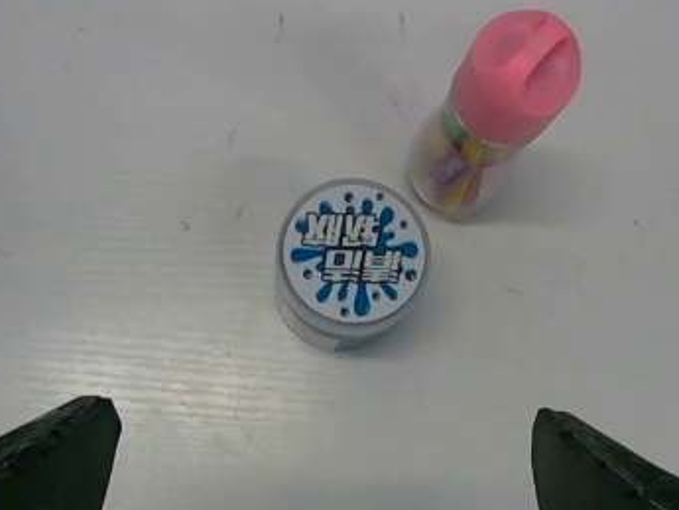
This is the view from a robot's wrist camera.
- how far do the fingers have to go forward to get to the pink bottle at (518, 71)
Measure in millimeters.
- 159 millimeters
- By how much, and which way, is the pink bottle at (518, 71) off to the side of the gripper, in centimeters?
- 6.3 centimeters to the right
